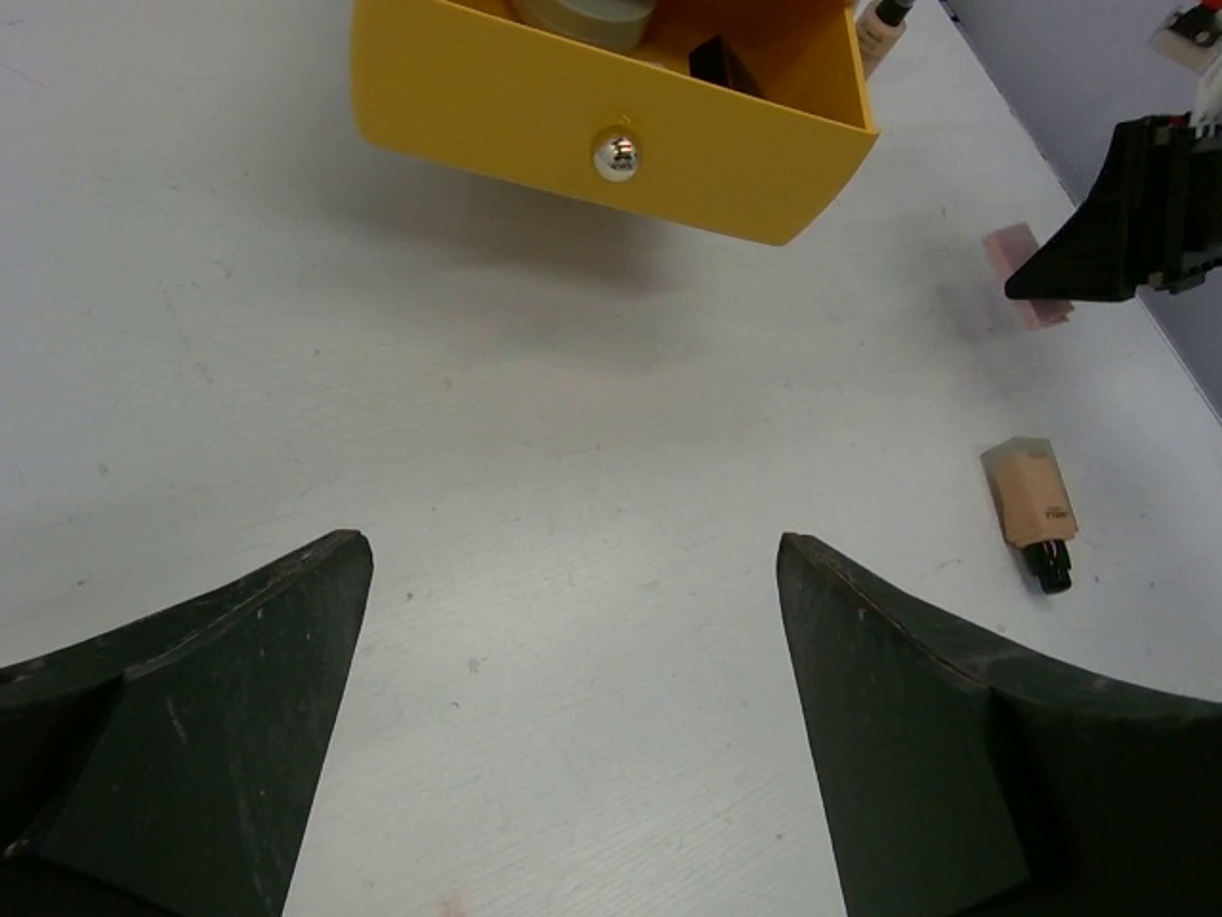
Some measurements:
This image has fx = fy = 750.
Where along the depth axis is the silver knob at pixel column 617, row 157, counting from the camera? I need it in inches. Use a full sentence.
The z-distance from the camera to the silver knob at pixel column 617, row 157 is 12.6 inches.
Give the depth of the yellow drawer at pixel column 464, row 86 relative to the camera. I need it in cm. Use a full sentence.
The range from the camera to the yellow drawer at pixel column 464, row 86 is 30.5 centimetres.
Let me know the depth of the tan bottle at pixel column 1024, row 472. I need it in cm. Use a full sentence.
The distance from the camera to the tan bottle at pixel column 1024, row 472 is 48.4 centimetres.
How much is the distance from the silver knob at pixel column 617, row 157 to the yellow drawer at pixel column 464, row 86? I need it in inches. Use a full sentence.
The actual distance between the silver knob at pixel column 617, row 157 and the yellow drawer at pixel column 464, row 86 is close to 2.7 inches.
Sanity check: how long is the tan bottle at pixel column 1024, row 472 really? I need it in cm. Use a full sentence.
The physical length of the tan bottle at pixel column 1024, row 472 comes to roughly 10.1 centimetres.
